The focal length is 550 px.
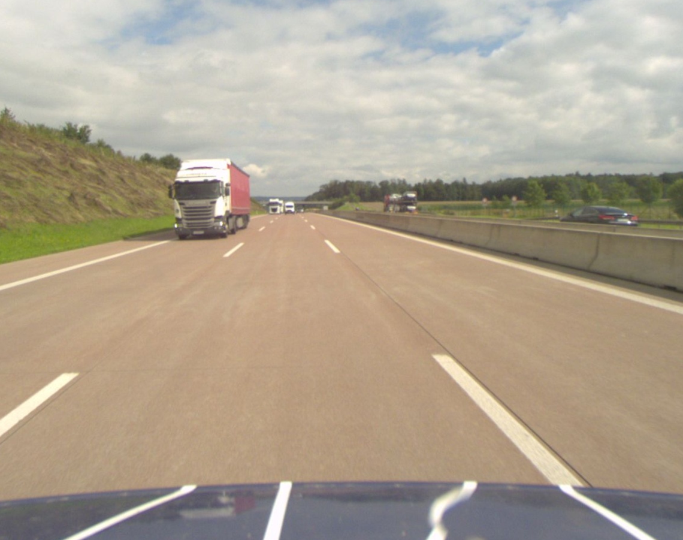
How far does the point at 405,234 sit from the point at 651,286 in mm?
17410

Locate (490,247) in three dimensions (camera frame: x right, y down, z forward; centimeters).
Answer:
(444, -77, 1740)

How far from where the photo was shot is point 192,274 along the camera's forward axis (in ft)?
43.5

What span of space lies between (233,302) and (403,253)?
8989 millimetres

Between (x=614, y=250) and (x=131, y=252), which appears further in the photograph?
(x=131, y=252)

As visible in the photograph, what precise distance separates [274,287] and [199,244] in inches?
529

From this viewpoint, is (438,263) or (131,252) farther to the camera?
(131,252)

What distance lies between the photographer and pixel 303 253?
17.9 meters

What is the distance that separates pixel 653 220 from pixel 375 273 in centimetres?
1602

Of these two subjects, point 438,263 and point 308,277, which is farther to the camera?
point 438,263

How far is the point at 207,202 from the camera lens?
82.7 ft

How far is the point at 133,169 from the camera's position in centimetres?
7443

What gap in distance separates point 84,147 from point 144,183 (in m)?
8.66

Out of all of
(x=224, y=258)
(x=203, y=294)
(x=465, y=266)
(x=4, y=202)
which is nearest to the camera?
(x=203, y=294)

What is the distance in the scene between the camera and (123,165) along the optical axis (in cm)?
7385

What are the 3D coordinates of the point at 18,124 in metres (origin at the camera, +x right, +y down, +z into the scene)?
(-31.82, -14.10, 49.17)

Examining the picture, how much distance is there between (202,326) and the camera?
762 cm

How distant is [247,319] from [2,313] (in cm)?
433

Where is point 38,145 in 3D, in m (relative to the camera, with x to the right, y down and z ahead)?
(-28.33, -11.51, 47.06)

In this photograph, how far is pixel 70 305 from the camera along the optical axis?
9309 mm

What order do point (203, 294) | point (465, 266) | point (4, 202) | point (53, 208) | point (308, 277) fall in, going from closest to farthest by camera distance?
point (203, 294) < point (308, 277) < point (465, 266) < point (4, 202) < point (53, 208)

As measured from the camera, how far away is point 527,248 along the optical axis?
14.9m

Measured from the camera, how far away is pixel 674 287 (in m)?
9.32
